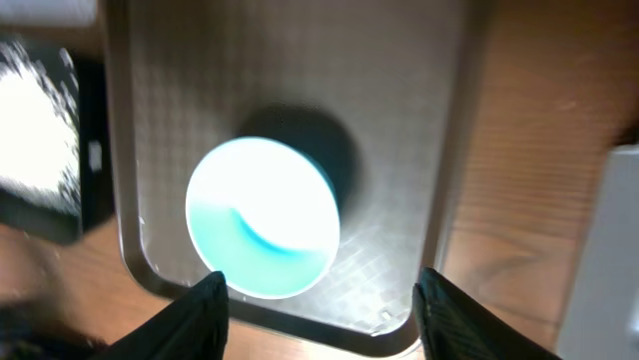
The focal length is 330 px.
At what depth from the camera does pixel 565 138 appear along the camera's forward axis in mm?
209

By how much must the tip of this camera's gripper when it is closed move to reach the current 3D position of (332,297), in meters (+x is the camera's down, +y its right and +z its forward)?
(0.068, 0.014, 0.185)

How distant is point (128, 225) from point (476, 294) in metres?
0.32

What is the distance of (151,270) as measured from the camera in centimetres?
33.7

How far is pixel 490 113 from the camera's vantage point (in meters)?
0.22

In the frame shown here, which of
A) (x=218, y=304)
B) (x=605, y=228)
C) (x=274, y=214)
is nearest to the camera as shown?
(x=218, y=304)

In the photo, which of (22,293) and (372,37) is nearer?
(372,37)

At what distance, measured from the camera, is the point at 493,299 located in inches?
9.54

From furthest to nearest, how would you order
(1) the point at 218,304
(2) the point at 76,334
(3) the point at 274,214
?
(2) the point at 76,334 > (3) the point at 274,214 > (1) the point at 218,304

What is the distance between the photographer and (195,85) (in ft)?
0.91

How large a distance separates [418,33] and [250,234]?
20.8 centimetres

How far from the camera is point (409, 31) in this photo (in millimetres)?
221

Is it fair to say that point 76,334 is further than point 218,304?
Yes

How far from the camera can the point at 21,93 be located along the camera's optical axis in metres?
0.33

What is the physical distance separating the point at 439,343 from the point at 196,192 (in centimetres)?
21.3

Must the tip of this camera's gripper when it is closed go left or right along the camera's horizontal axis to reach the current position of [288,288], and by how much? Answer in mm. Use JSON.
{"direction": "left", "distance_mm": 22}

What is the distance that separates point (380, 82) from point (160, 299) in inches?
11.64

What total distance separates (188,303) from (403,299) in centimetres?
22.5

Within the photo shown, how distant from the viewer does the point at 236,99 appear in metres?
0.27

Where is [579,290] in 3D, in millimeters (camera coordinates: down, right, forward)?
(76, 179, 219)

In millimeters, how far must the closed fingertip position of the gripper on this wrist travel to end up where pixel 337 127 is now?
171

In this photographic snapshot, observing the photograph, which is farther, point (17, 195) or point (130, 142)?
point (17, 195)

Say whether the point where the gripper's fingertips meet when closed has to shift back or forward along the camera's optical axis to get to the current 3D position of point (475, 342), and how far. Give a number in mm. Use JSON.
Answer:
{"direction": "back", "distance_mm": 34}

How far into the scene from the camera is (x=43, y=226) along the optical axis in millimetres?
346

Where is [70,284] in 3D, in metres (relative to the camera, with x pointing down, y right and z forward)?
(0.126, -0.292, 0.381)

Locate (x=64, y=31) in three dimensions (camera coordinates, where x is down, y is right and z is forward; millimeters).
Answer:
(-138, -237, 302)

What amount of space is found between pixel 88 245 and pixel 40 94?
0.542 ft
